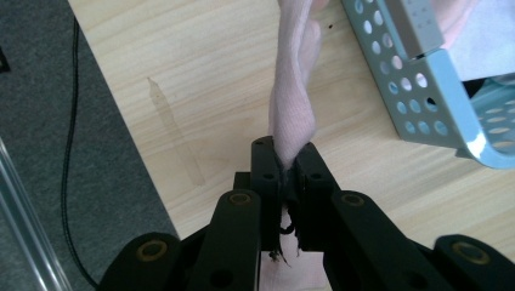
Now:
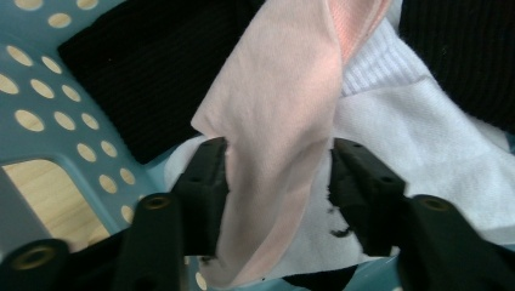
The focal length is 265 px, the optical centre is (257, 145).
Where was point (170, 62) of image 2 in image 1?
out of view
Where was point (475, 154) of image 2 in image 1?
out of view
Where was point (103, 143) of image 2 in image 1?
out of view
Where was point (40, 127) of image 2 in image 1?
out of view
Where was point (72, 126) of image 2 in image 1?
out of view
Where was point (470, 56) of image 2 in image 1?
out of view
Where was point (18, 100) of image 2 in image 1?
out of view
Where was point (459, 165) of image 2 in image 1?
out of view
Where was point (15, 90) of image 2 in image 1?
out of view
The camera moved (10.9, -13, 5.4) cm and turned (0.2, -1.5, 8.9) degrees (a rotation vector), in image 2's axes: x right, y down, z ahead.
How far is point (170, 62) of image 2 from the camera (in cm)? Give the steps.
Match in image 1: out of view, so can't triangulate
Depth by eye ≈ 13.1 cm
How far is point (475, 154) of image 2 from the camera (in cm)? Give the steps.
Match in image 1: out of view, so can't triangulate
Depth by eye ≈ 10.5 cm
